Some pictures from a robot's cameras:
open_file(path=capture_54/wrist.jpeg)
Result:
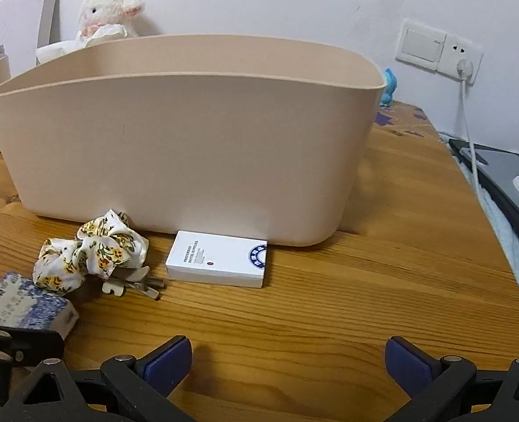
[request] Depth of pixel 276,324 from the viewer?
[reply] 17.6 centimeters.
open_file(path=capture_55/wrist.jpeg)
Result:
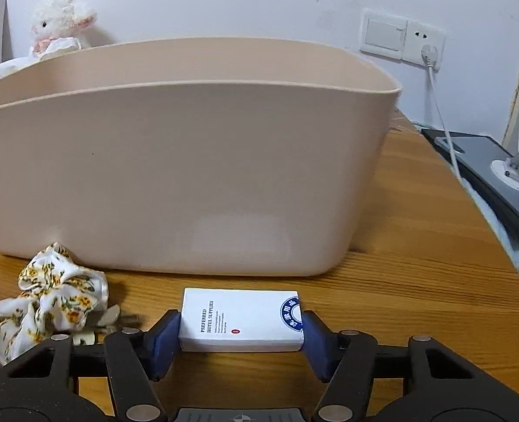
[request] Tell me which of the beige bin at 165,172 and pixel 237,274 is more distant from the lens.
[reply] Pixel 237,274.
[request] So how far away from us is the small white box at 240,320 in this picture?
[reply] 13.6 centimeters.
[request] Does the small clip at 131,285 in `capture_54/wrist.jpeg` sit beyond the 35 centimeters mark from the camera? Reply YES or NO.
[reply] NO.
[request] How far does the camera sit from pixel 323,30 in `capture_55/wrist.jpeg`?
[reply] 54.0 centimeters.
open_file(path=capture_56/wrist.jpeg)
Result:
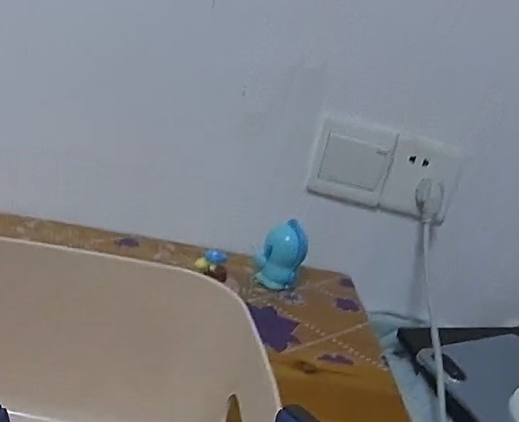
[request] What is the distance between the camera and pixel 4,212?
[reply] 62.8 centimeters.
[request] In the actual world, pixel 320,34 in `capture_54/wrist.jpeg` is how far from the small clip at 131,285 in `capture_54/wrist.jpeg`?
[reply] 58.1 centimeters.
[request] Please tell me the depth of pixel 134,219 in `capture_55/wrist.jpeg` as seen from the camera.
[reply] 15.3 centimeters.
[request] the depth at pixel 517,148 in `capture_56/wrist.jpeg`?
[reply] 65.8 centimeters.
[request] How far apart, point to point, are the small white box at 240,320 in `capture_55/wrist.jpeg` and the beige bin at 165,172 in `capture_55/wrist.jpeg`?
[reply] 7.2 centimeters.
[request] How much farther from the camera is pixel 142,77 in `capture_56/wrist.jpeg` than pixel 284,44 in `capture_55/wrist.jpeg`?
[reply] 31.6 centimeters.
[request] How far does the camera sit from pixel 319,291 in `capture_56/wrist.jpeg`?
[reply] 61.9 centimeters.
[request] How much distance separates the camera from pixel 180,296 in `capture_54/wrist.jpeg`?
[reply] 19.0 centimeters.
